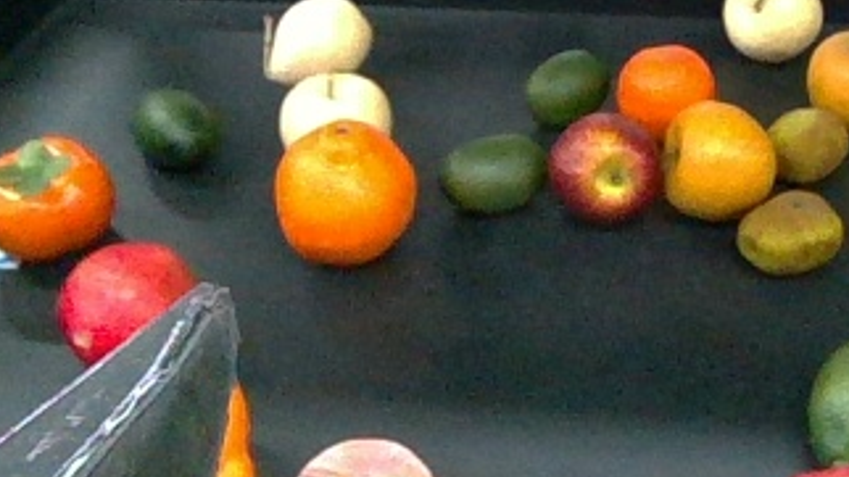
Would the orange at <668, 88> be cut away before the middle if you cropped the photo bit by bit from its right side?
yes
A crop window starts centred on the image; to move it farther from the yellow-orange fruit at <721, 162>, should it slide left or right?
left
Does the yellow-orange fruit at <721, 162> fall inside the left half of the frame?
no
